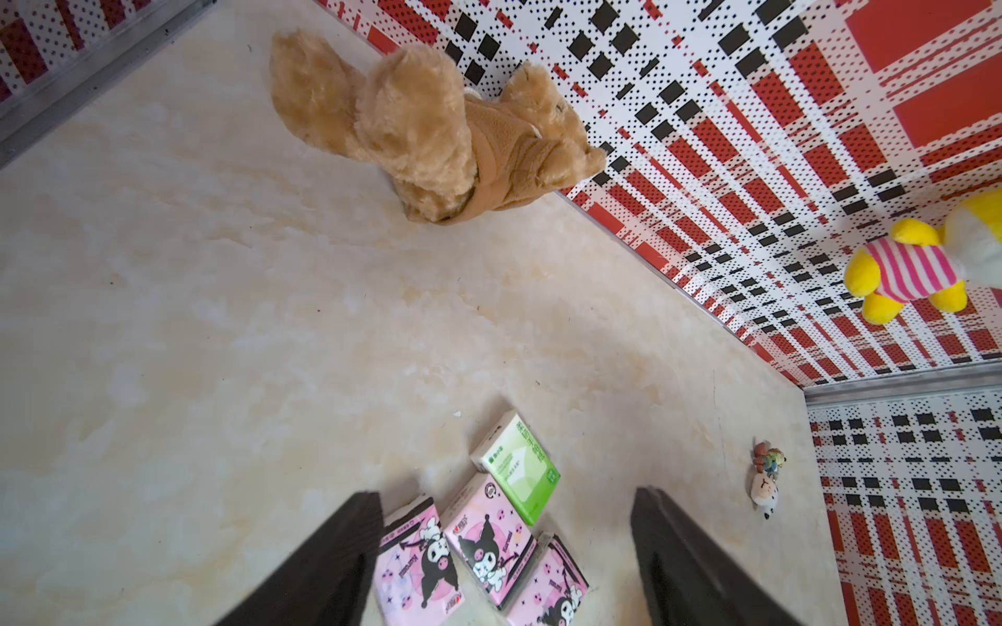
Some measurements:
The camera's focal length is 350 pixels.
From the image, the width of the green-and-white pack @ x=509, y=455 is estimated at 5.0 cm.
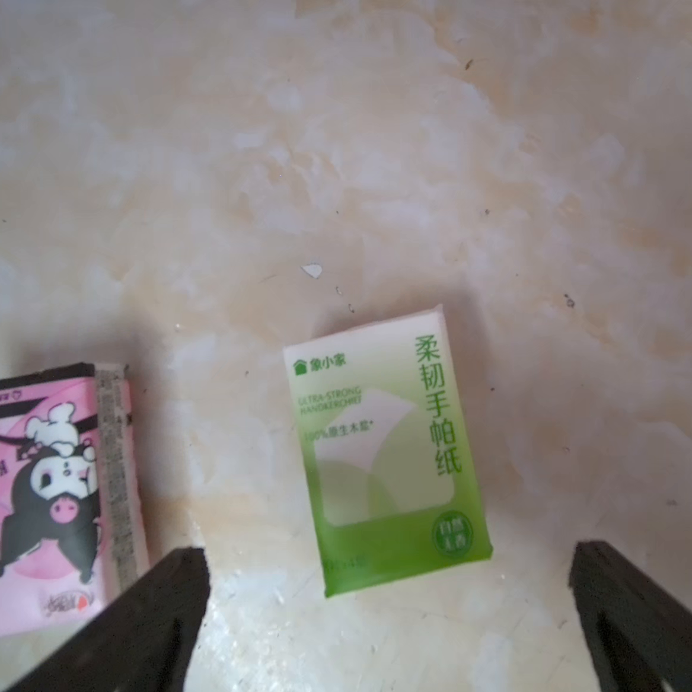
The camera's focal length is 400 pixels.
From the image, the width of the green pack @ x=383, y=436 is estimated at 5.1 cm.
